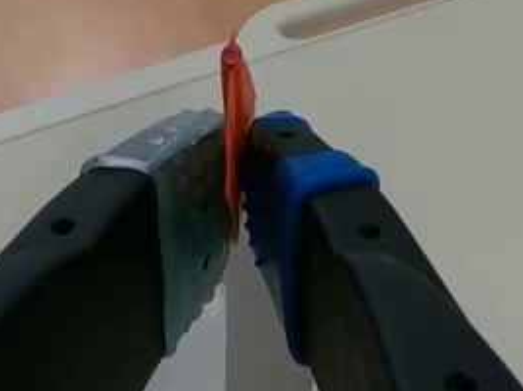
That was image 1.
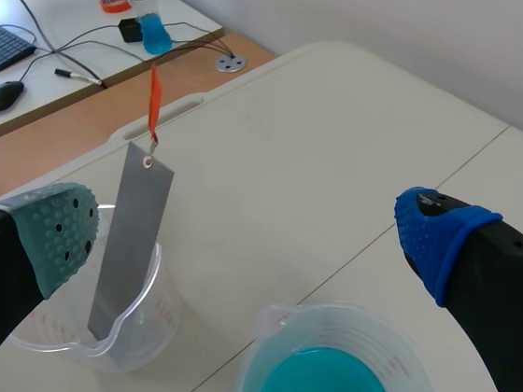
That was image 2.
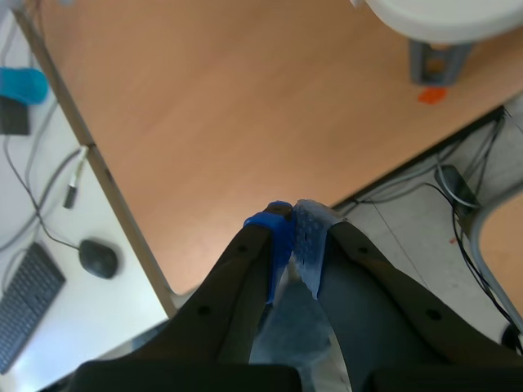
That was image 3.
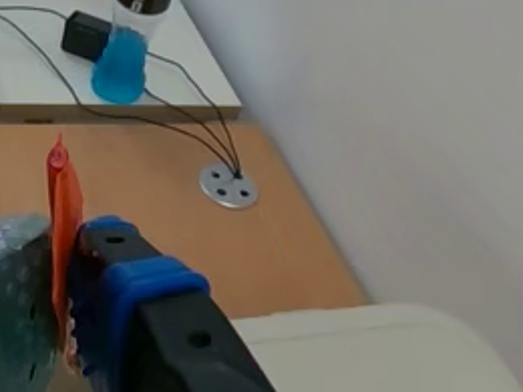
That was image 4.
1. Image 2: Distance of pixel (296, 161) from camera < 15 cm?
No
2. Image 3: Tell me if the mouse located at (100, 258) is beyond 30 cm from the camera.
Yes
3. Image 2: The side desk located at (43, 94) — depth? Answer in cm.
About 83.6 cm
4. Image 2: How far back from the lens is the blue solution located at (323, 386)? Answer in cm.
About 22.4 cm
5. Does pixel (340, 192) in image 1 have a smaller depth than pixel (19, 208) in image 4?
Yes
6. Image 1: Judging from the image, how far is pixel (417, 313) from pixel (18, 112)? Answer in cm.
About 32.0 cm
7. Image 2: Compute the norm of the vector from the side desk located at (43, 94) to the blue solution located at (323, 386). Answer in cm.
About 88.0 cm
